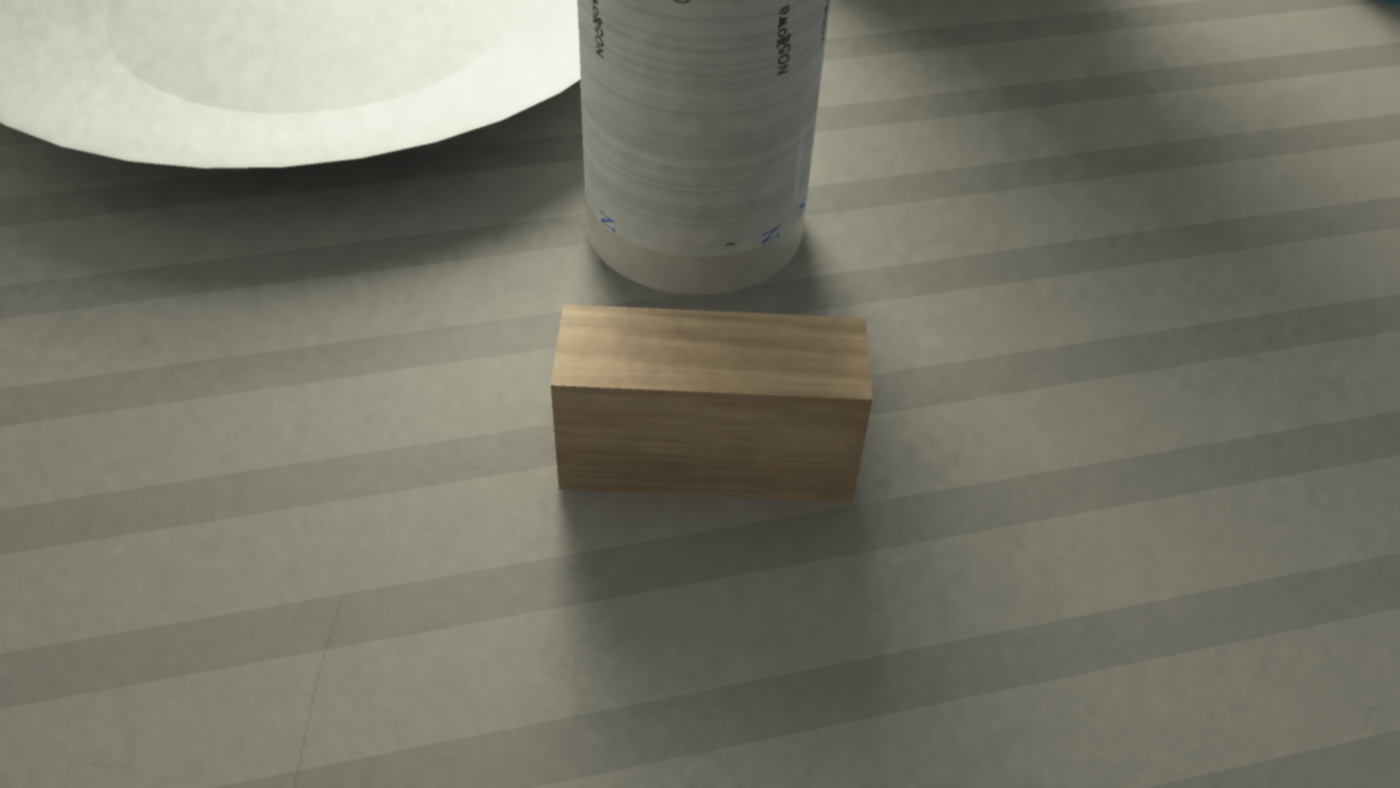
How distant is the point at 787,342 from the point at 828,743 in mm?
96

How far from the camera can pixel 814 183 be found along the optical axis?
1.383 ft

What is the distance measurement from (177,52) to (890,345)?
0.284m

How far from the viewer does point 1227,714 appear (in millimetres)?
288

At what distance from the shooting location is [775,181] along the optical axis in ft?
1.181

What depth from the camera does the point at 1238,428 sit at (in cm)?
35.0

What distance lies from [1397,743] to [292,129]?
1.194 ft

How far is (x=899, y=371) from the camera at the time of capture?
36.1 centimetres

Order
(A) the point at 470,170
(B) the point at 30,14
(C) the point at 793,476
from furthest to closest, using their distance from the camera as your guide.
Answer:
(B) the point at 30,14, (A) the point at 470,170, (C) the point at 793,476

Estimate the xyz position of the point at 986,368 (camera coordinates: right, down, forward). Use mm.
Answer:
(83, -7, 363)

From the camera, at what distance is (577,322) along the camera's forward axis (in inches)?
12.35

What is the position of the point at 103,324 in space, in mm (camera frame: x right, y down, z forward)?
(-173, -20, 364)

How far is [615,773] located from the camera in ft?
0.896

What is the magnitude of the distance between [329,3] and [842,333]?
0.282m

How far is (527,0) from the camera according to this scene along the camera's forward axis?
488 mm

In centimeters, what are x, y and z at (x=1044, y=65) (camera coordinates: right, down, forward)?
(13.1, -12.5, 47.7)

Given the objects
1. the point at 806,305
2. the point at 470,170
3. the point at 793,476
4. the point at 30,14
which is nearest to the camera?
the point at 793,476

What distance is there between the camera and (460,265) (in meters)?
0.387

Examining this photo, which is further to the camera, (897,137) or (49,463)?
(897,137)

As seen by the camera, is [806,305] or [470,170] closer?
[806,305]

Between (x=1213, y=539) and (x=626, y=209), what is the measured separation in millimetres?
184

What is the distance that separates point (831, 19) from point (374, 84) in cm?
17.9

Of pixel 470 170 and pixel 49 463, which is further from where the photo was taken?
pixel 470 170
